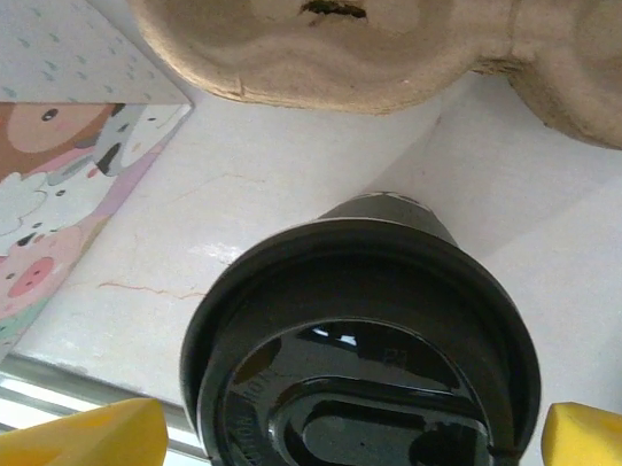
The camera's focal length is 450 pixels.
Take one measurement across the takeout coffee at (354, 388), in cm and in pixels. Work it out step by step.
Actual span ≈ 8.0 cm
Edges: (210, 461), (515, 308)
Apparent span = √((515 - 210)² + (461 - 308)²) = 341 px
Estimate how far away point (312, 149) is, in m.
0.207
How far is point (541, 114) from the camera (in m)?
0.140
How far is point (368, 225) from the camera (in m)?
0.099
